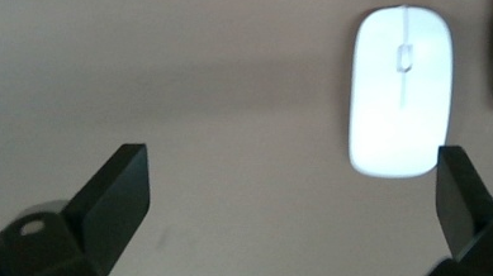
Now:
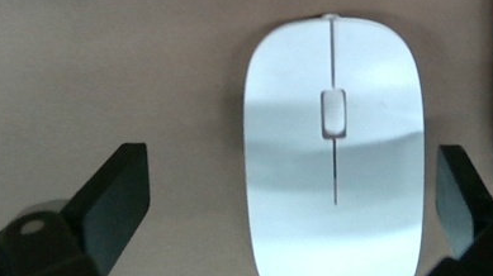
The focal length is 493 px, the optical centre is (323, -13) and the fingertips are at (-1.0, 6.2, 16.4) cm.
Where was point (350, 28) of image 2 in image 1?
[415, 13]
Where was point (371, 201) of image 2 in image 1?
[421, 109]
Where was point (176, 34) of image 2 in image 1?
[317, 10]
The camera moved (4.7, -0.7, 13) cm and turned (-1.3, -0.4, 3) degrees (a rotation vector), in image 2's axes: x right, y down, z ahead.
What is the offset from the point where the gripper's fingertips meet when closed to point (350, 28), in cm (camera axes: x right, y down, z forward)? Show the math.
Same point in image 1: (415, 13)
Lens distortion: small
Without the rotation = (415, 13) rotated by (1.3, 0.4, -3) degrees = (419, -3)
Shift in x = 419 - 350 = 69 px
Pixels from centre = 419 - 323 = 96 px
Depth = (focal length * move right - pixels from centre * move ahead) / shift = (493 * 4.7 - 96 * 13) / 69 = (2317.1 - 1248) / 69 = 1069.1 / 69 = 15.5 cm
Right of the camera = (x - centre x) * depth / focal length = (350 - 323) * 15.5 / 493 = 0.8 cm
Down from the camera = (y - centre y) * depth / focal length = (28 - (-13)) * 15.5 / 493 = 1.3 cm
Offset = (right, down, depth) - fingertips = (0.8, 1.3, 15.5) - (-1.0, 6.2, 16.4) = (1.8, -4.9, -0.9) cm
Between the fingers? no
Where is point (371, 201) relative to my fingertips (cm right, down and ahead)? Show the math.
Same point in image 1: (421, 109)
Lens distortion: small
Without the rotation = (421, 109) rotated by (1.3, 0.4, -3) degrees = (430, 92)
Shift in y = 92 - 201 = -109 px
Pixels from centre = 92 - (-13) = 105 px
Depth = (focal length * move down - pixels from centre * move ahead) / shift = (493 * (-0.7) - 105 * 13) / (-109) = (-345.1 - 1365) / (-109) = -1710.1 / (-109) = 15.7 cm
Right of the camera = (x - centre x) * depth / focal length = (371 - 323) * 15.7 / 493 = 1.5 cm
Down from the camera = (y - centre y) * depth / focal length = (201 - (-13)) * 15.7 / 493 = 6.8 cm
Offset = (right, down, depth) - fingertips = (1.5, 6.8, 15.7) - (-1.0, 6.2, 16.4) = (2.5, 0.6, -0.7) cm
Between the fingers? maybe
